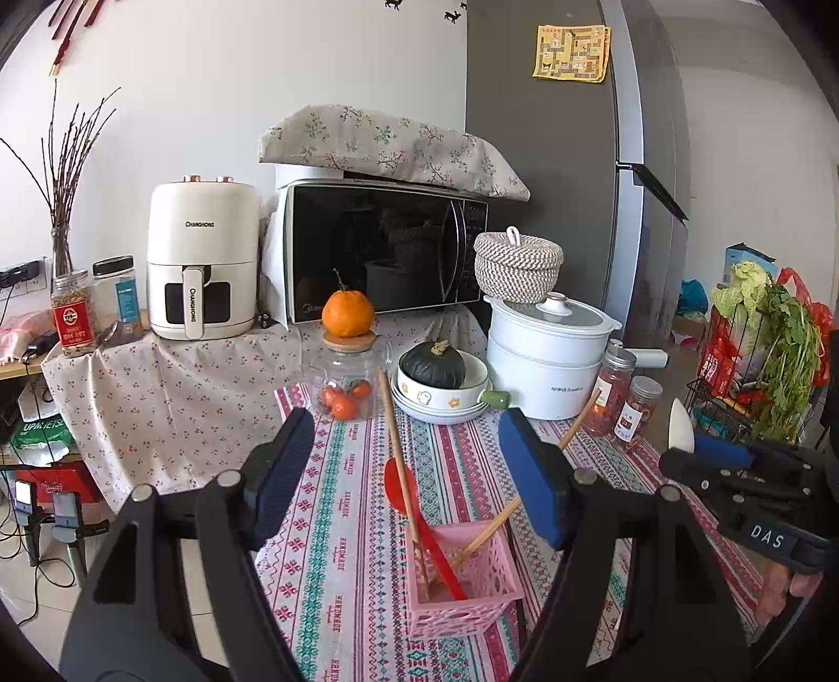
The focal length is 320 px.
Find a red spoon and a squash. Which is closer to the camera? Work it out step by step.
Red spoon: at (450, 581), depth ≈ 19.3 cm
Squash: at (432, 363), depth ≈ 48.3 cm
Comparison: 19.3 < 48.3
Closer to the camera: red spoon
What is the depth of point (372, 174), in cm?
51.0
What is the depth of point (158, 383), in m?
0.454
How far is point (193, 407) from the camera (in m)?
0.504
